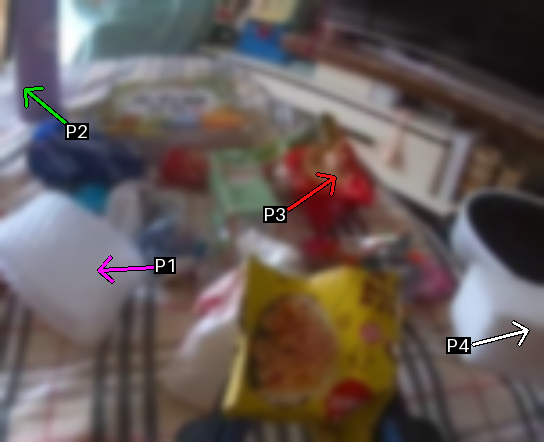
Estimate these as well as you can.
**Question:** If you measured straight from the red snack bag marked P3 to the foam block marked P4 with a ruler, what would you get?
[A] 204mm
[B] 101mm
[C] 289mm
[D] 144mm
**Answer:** [A] 204mm

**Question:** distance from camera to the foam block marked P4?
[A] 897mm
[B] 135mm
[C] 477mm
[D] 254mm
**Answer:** [B] 135mm

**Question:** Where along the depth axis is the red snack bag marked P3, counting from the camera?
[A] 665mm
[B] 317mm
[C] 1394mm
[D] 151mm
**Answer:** [B] 317mm

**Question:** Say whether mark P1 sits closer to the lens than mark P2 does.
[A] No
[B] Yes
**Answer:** [B] Yes

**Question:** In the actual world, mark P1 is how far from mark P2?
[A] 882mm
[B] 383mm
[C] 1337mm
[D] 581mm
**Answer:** [B] 383mm

